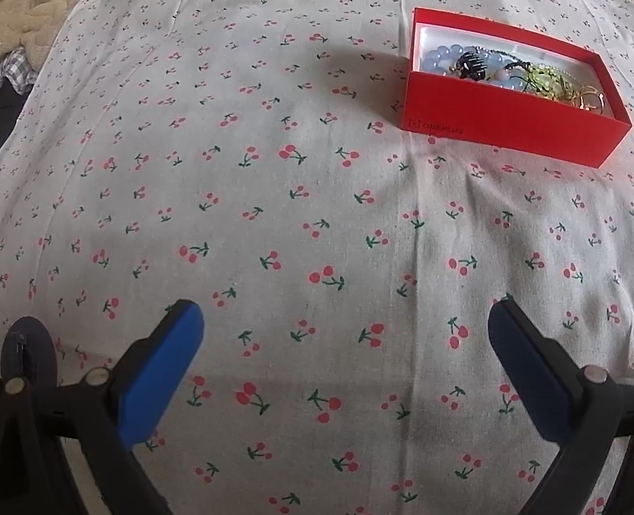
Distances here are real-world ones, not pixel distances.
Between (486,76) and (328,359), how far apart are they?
21.9cm

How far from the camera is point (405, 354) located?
163mm

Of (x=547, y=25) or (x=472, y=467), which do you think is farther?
(x=547, y=25)

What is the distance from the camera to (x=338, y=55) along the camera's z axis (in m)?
0.263

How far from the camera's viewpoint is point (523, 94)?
16.6 centimetres

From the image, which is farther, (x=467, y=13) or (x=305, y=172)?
(x=467, y=13)

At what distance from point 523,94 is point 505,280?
0.117 m

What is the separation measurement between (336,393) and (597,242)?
0.196 m

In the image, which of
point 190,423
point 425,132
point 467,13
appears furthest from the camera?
point 467,13

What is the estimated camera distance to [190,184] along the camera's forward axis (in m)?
0.217

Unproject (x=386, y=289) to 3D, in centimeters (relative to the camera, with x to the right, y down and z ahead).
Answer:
(3.7, 1.8, 18.0)

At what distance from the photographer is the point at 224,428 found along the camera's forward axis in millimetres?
151

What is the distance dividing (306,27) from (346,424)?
33.4 cm

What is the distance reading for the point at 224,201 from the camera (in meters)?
0.209

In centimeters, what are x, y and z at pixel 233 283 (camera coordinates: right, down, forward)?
(-4.7, 1.5, 18.7)

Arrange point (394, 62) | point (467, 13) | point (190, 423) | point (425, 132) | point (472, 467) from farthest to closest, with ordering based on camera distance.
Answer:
1. point (467, 13)
2. point (394, 62)
3. point (425, 132)
4. point (190, 423)
5. point (472, 467)

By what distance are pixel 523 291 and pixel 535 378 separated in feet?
0.381

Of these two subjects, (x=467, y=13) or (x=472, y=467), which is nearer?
(x=472, y=467)

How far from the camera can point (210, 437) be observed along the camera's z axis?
0.149m

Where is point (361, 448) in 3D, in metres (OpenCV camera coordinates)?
(0.019, 0.091, 0.141)

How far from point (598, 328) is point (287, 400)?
0.603 ft

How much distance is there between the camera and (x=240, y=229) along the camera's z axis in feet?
0.656

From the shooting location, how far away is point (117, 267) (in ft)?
0.647
